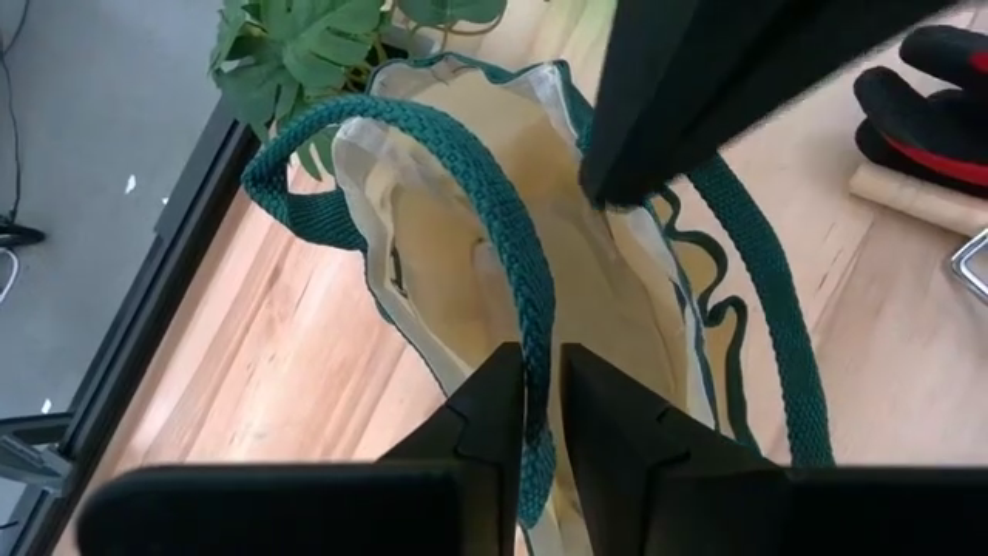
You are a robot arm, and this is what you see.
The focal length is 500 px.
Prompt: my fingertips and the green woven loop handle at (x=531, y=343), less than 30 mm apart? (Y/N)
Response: Y

